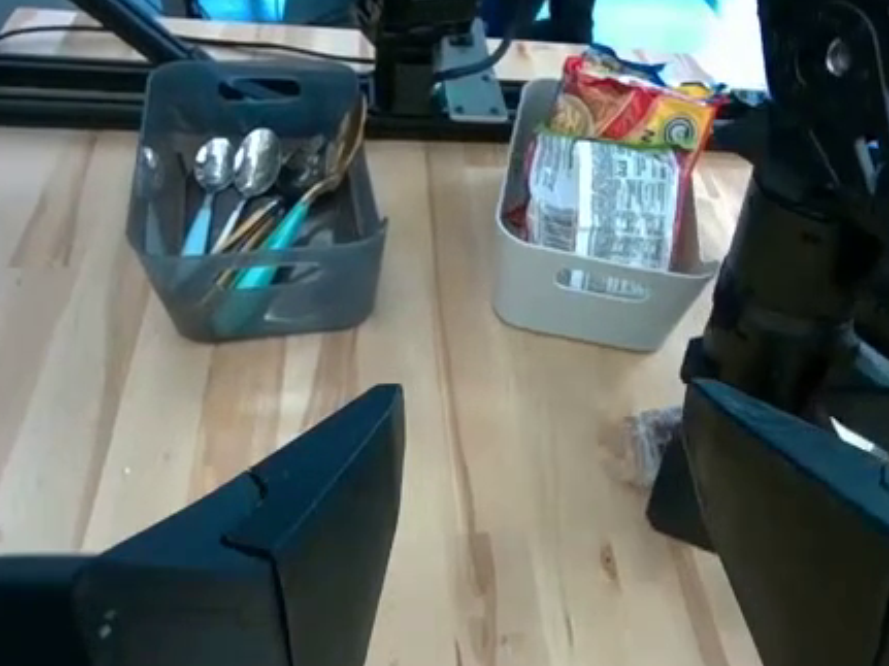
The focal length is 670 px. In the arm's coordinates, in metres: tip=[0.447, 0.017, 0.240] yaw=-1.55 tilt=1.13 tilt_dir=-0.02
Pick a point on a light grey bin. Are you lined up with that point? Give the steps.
Light grey bin: pixel (537, 306)
Spot straight below the gripper: below the picture
Gap right in the picture ~ 0.033 m
Gap up in the picture ~ 0.232 m
Picture right, in the arm's axes = (cos(yaw), sin(yaw)) = (cos(-1.55), sin(-1.55)) = (0.021, -1.000)
Picture up, in the arm's axes = (-sin(yaw), cos(yaw)) = (1.000, 0.021)
Move = gap right * picture right + gap up * picture up = 0.033 * (0.021, -1.000) + 0.232 * (1.000, 0.021) = (0.233, -0.028) m
New position = tip + move = (0.447, 0.017) + (0.233, -0.028) = (0.680, -0.011) m
Length of the move = sqrt(0.233**2 + (-0.028)**2) = 0.235 m
Lined up (within 0.02 m)? 0.235 >= 0.02, so no
